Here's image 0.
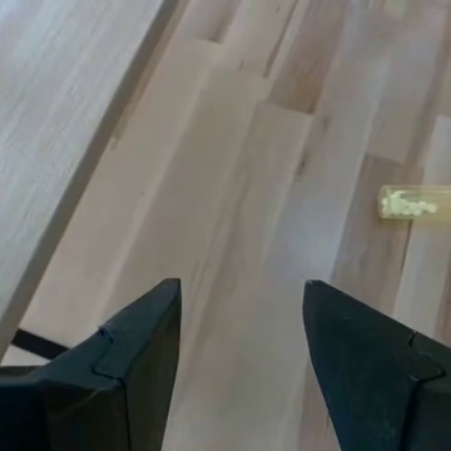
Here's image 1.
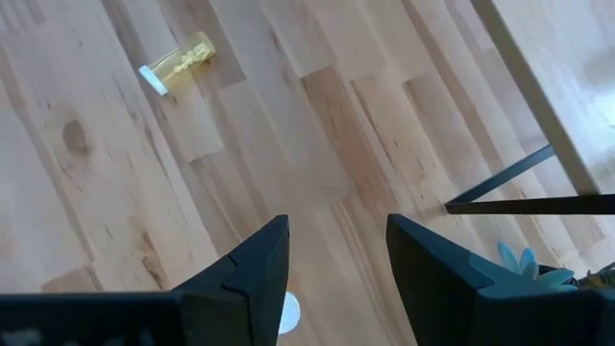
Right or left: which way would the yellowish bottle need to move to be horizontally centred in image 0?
left
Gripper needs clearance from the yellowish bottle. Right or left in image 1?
right
